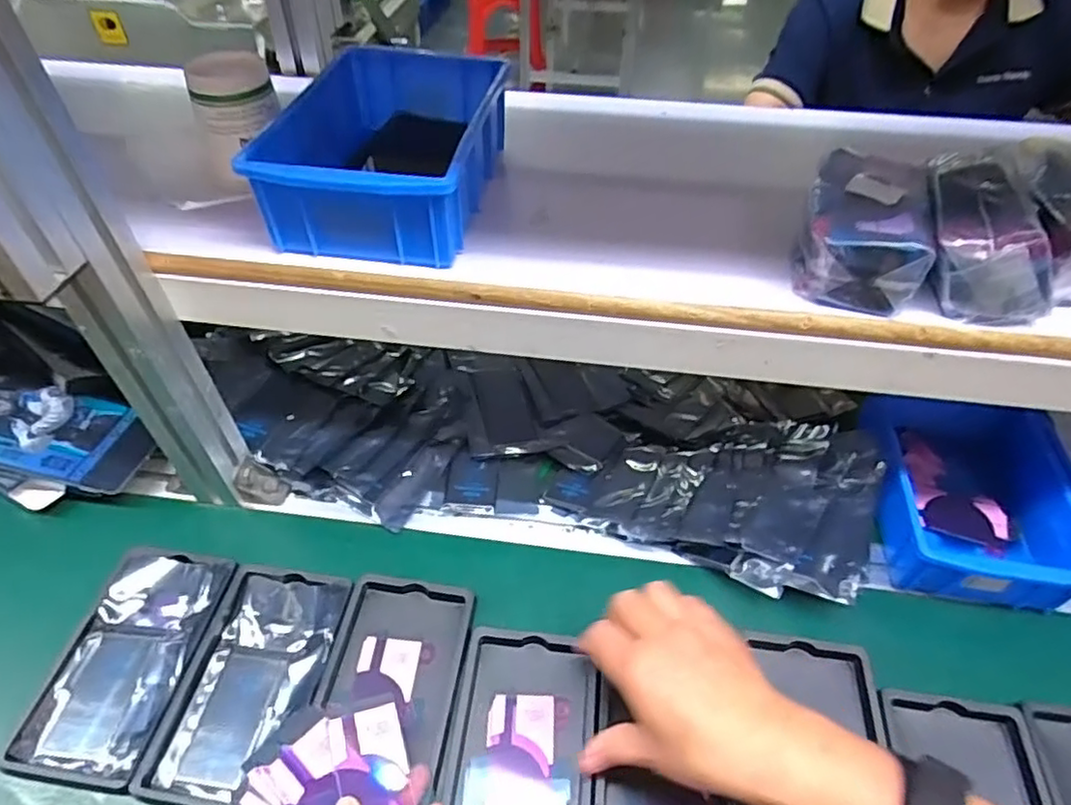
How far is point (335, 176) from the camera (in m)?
0.413
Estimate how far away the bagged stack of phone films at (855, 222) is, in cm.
39.5
